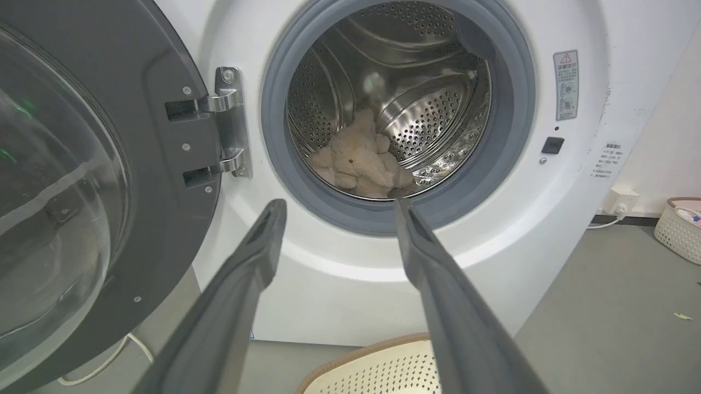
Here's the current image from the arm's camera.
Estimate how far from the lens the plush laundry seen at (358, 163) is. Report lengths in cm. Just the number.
57.5
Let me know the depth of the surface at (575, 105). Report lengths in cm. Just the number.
31.1
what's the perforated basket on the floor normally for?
It's normally used to hold or carry things such as laundry.
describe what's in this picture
A gripper faces an open white front-loading washing machine with a beige plush item in its metal drum and a light basket on the grey floor below.
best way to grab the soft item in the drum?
pinch gently, lift out slowly
